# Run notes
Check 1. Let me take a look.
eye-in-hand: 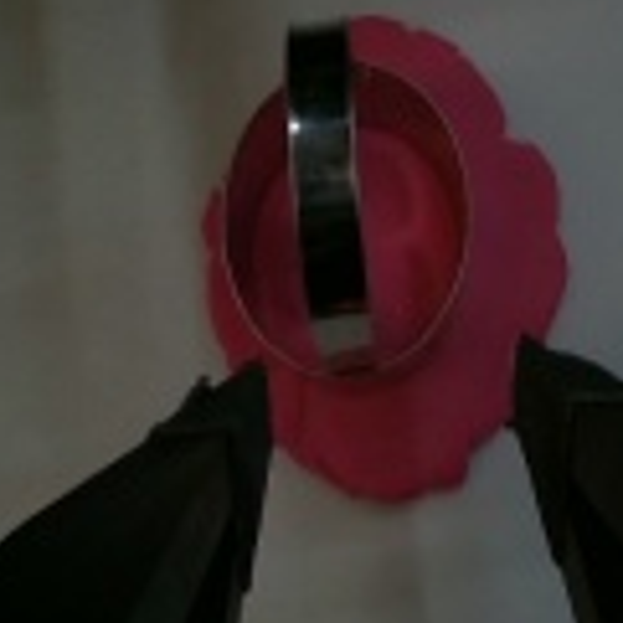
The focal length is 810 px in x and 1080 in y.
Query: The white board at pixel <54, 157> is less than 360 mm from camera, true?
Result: Yes
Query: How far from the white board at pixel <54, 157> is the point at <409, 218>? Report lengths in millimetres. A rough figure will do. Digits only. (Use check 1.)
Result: 104
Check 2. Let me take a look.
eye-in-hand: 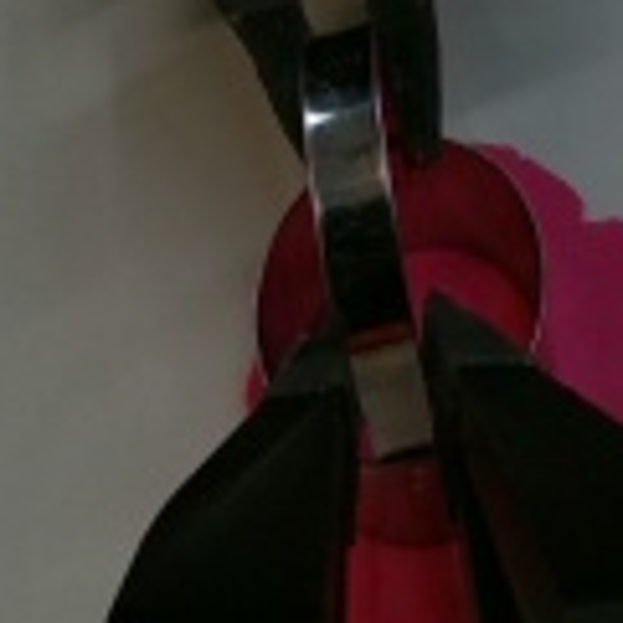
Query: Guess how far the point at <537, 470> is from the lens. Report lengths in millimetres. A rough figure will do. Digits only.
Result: 95
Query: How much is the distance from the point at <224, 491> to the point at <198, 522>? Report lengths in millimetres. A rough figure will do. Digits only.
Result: 6
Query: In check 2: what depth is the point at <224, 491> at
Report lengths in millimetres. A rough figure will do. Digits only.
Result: 96
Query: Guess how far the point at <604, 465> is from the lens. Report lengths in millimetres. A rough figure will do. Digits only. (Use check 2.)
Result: 94
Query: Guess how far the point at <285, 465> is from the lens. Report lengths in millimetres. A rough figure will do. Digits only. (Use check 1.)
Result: 221
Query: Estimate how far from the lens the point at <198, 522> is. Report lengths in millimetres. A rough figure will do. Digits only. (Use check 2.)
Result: 90
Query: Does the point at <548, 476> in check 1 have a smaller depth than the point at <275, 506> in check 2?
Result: No
